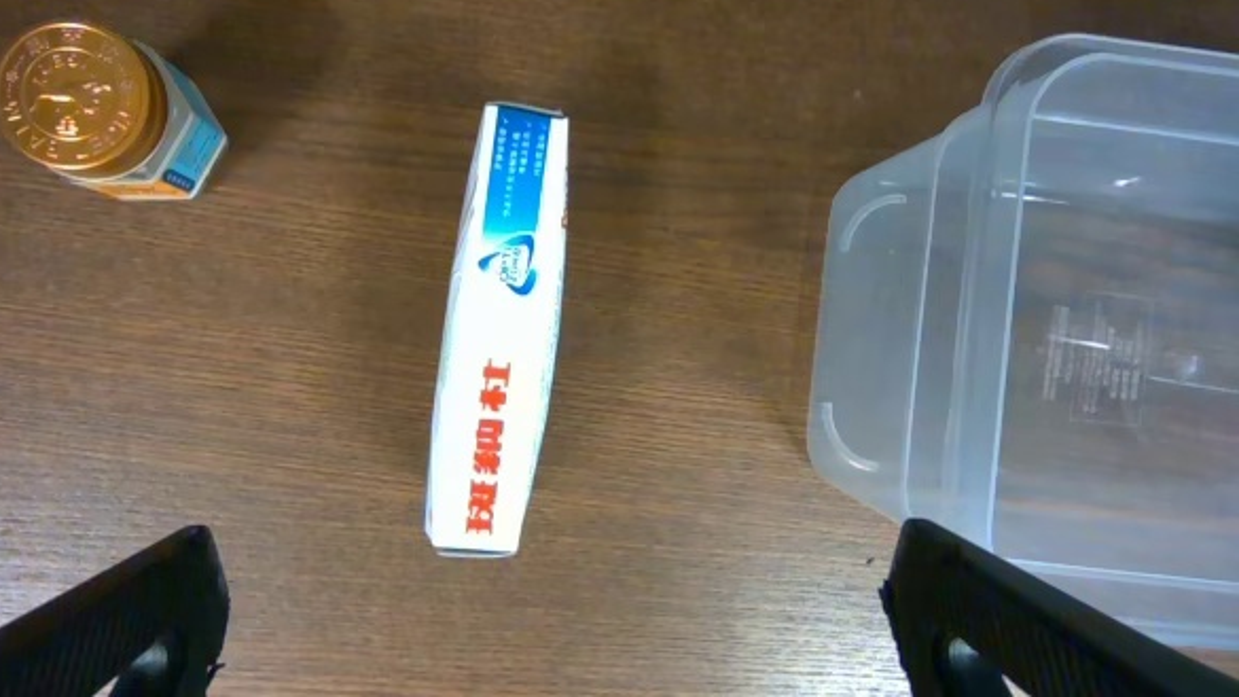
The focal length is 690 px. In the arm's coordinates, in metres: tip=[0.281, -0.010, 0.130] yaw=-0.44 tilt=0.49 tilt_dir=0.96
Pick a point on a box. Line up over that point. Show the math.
Box: pixel (503, 318)
Going straight down, the gripper lands at: (528, 452)
Offset right in the image ≈ -0.007 m
Offset up in the image ≈ 0.036 m
Image right, in the arm's axes = (cos(yaw), sin(yaw)) = (cos(-0.44), sin(-0.44)) = (0.905, -0.426)
Image up, in the arm's axes = (-sin(yaw), cos(yaw)) = (0.426, 0.905)
Move = offset right × image right + offset up × image up = -0.007 × (0.905, -0.426) + 0.036 × (0.426, 0.905) = (0.009, 0.036) m
New position = tip + move = (0.281, -0.010) + (0.009, 0.036) = (0.290, 0.026) m
Length of the move = √(0.009² + 0.036²) = 0.037 m
Lined up already (within 0.02 m)? 0.037 ≥ 0.02, so no
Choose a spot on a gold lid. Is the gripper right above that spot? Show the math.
Gold lid: pixel (79, 90)
Going straight down, the gripper lands at: (528, 452)
Offset right in the image ≈ -0.116 m
Offset up in the image ≈ 0.094 m
Image right, in the arm's axes = (cos(yaw), sin(yaw)) = (cos(-0.44), sin(-0.44)) = (0.905, -0.426)
Image up, in the arm's axes = (-sin(yaw), cos(yaw)) = (0.426, 0.905)
Move = offset right × image right + offset up × image up = -0.116 × (0.905, -0.426) + 0.094 × (0.426, 0.905) = (-0.065, 0.134) m
New position = tip + move = (0.281, -0.010) + (-0.065, 0.134) = (0.216, 0.124) m
Length of the move = √((-0.065)² + 0.134²) = 0.149 m
Lined up (within 0.02 m)? 0.149 ≥ 0.02, so no
